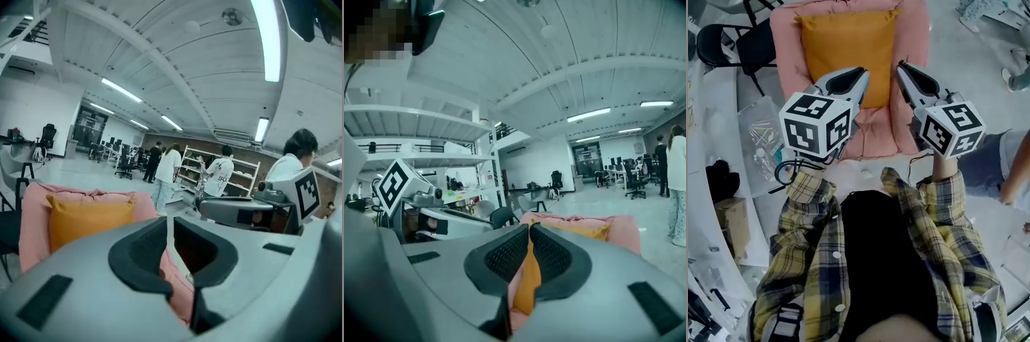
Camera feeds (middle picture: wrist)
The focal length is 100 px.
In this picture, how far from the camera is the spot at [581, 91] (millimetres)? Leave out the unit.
1714
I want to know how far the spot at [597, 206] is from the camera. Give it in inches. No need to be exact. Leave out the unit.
84
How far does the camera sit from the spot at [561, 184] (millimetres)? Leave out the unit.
3970
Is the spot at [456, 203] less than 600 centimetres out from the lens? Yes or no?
yes
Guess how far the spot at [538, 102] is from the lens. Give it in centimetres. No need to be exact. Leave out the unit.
228
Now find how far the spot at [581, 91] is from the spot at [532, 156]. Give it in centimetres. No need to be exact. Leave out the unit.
358
